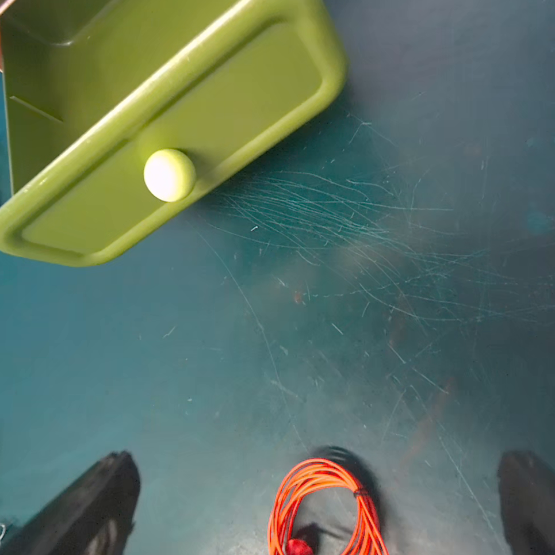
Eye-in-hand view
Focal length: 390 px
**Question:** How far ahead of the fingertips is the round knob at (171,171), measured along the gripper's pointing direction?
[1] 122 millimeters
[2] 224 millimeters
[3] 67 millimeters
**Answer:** 1

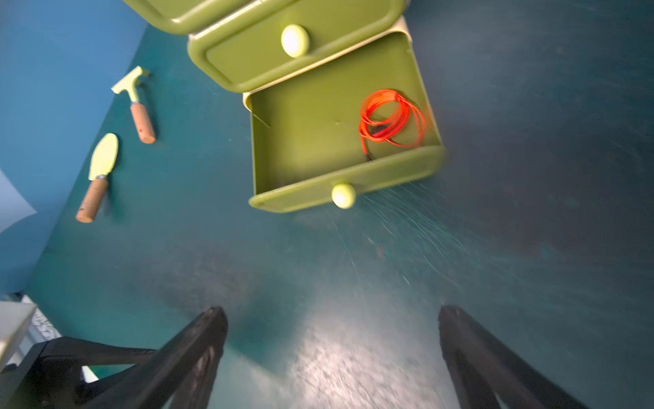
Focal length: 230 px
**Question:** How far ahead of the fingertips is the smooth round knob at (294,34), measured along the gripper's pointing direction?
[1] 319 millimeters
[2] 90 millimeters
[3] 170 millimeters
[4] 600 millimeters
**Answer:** 3

